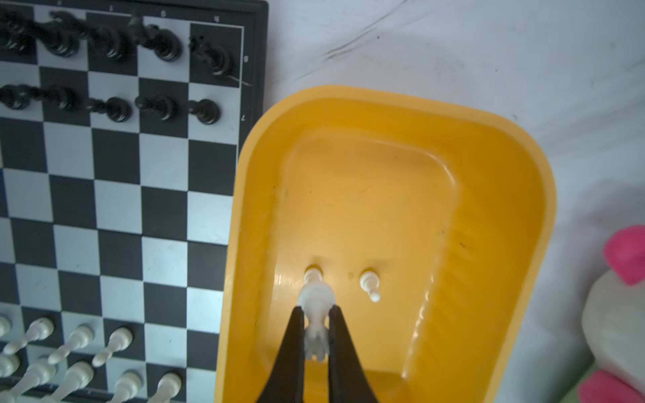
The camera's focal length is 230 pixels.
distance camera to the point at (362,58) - 16.5cm.
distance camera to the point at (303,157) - 17.5cm.
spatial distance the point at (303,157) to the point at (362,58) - 8.0cm.
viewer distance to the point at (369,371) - 20.4cm.
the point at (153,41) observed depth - 13.2cm.
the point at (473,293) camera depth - 15.1cm.
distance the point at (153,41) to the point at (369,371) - 28.5cm.
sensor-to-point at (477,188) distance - 15.5cm.
